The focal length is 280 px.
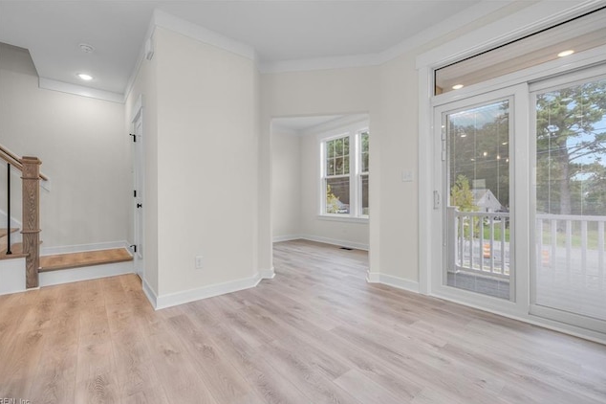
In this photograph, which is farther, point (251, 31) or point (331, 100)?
point (331, 100)

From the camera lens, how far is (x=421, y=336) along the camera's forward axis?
208cm

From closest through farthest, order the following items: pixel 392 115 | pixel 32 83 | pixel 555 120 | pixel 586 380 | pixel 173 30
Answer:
pixel 586 380 < pixel 555 120 < pixel 173 30 < pixel 392 115 < pixel 32 83

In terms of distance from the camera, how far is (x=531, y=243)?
2339 mm

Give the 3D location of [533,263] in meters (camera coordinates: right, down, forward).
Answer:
(1.95, 0.52, 2.34)

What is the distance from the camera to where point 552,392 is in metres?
1.48

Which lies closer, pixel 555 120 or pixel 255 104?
pixel 555 120

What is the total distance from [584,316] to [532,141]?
140cm

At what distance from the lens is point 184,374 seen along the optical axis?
164cm

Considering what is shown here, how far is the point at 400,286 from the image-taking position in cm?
317

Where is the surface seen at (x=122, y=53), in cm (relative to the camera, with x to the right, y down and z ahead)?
(-215, -177, 331)

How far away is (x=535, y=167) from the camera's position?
91.5 inches

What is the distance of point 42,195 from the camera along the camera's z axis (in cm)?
410

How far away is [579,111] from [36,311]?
15.9 feet

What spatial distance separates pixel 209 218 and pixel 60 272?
6.75 feet

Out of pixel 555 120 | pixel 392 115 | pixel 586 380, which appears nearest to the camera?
pixel 586 380

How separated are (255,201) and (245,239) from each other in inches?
18.9

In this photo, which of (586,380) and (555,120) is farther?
(555,120)

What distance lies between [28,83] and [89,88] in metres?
0.70

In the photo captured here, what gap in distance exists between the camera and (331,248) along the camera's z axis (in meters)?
5.71

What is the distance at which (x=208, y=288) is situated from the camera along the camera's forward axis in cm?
292

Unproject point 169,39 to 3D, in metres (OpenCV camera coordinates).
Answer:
(-1.28, -1.56, 2.67)

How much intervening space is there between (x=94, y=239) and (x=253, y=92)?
140 inches
